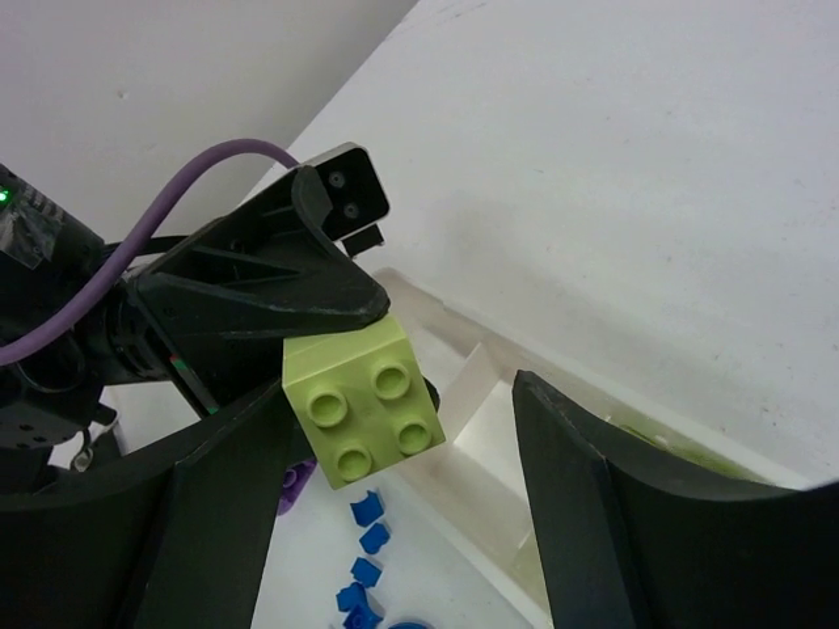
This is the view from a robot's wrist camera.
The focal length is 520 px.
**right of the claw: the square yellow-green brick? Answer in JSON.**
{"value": false}

